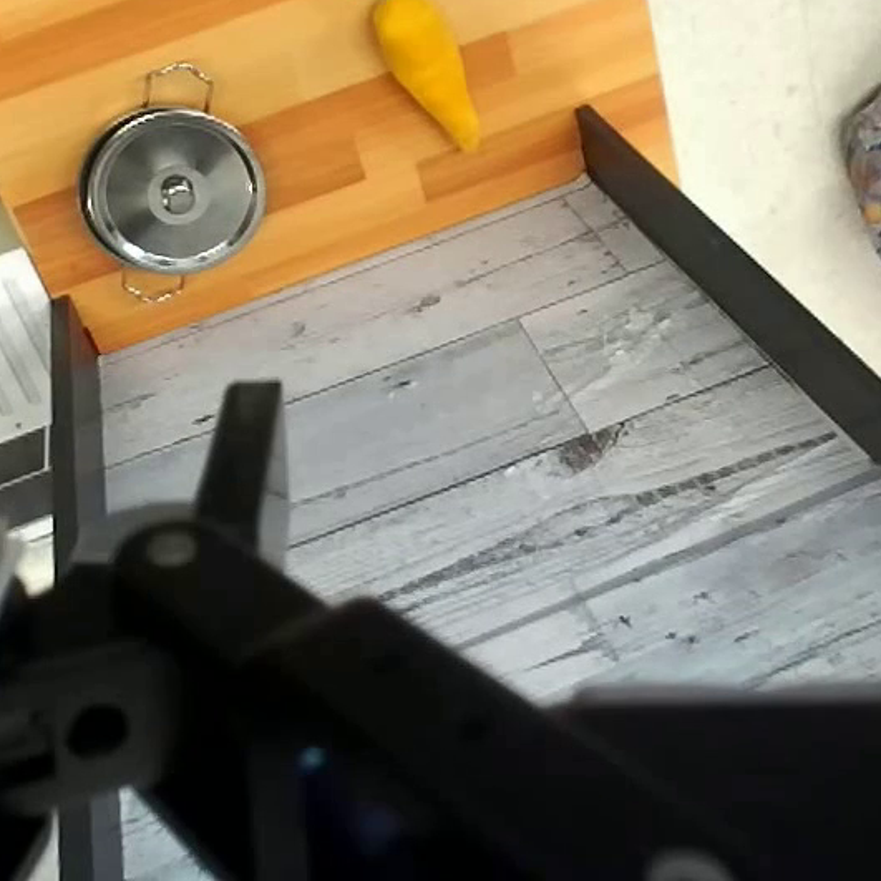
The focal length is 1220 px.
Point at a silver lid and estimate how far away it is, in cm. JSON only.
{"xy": [178, 175], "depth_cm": 66.1}
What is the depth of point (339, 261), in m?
0.750
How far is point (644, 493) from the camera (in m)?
0.515
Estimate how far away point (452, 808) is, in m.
0.076
